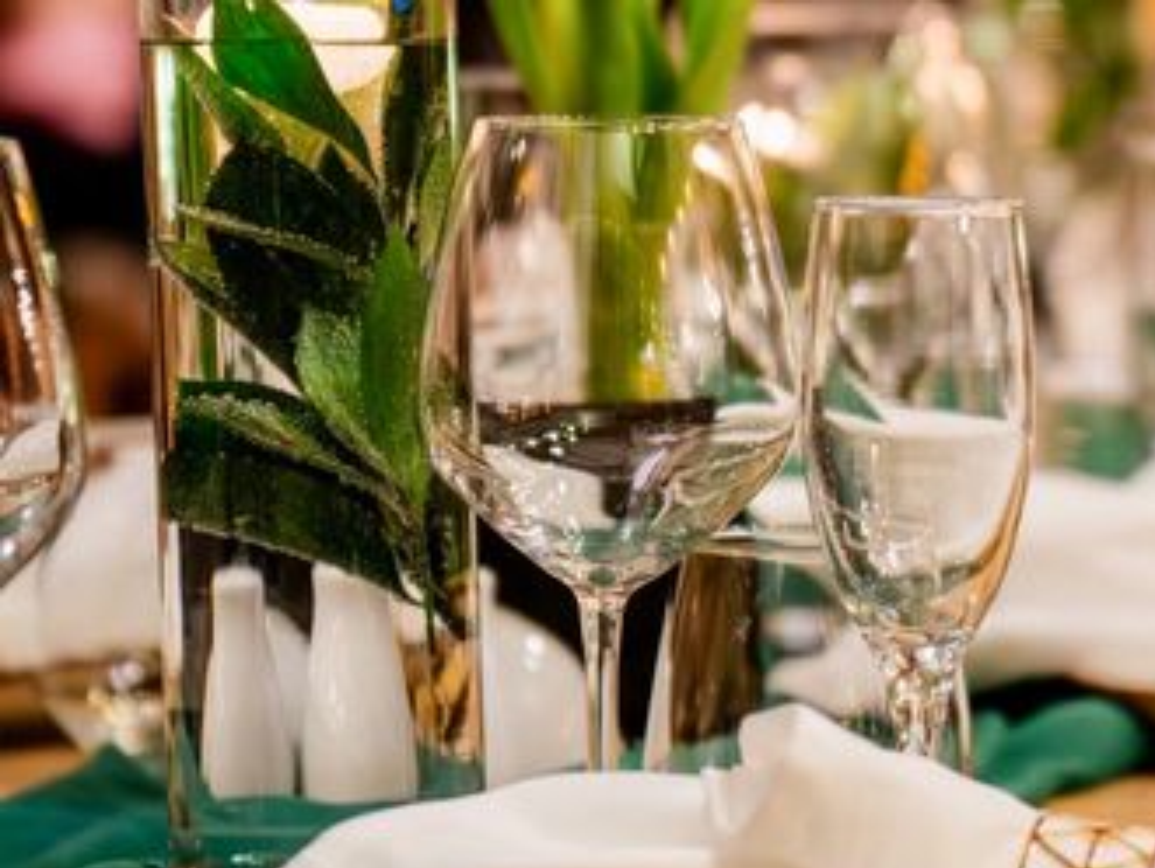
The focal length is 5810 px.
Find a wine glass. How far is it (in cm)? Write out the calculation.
Pixel: (607, 351)
Opposite edges: (600, 764), (614, 120)
Apparent size = sqrt((614 - 600)^2 + (764 - 120)^2) = 644 px
Actual size: about 15.8 cm
Depth = focal length * actual size / apparent size = 5810 * 15.8 / 644 = 142.5 cm
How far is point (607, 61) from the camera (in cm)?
172.7
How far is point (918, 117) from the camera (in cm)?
231.3
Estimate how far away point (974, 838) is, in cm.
135.9
